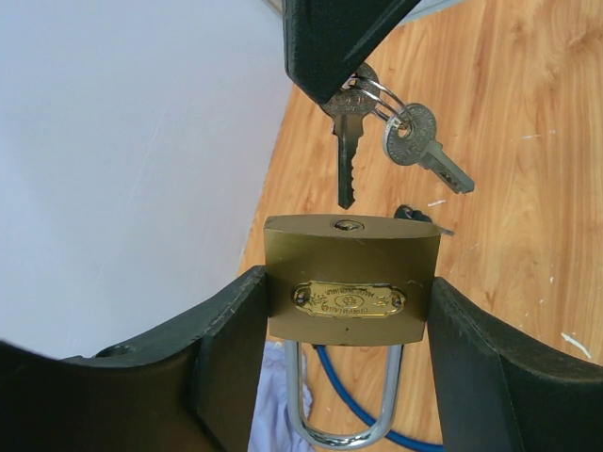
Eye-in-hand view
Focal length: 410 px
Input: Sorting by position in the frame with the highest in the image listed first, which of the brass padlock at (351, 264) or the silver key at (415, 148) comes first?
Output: the silver key
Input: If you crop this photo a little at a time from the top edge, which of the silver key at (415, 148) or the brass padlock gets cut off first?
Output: the silver key
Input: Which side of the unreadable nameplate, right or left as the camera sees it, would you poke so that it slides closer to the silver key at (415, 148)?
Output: left
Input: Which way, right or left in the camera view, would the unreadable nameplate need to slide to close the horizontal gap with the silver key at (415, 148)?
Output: right
